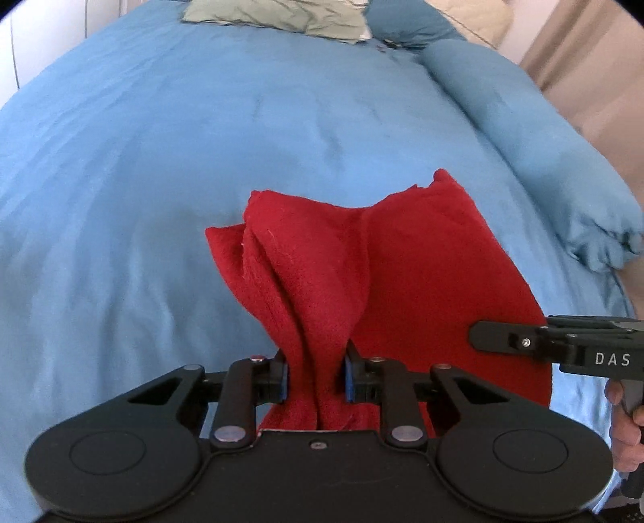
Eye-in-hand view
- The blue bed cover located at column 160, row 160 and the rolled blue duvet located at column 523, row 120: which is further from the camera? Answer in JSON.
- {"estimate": "rolled blue duvet"}
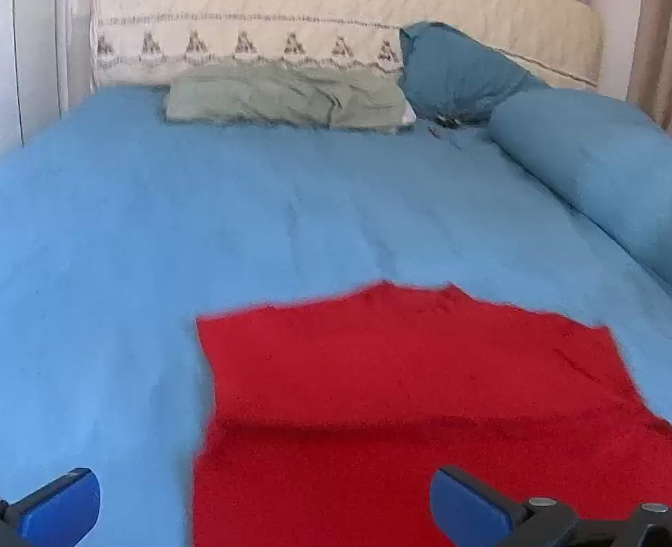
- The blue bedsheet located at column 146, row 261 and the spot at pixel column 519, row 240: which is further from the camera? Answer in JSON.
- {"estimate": "spot at pixel column 519, row 240"}
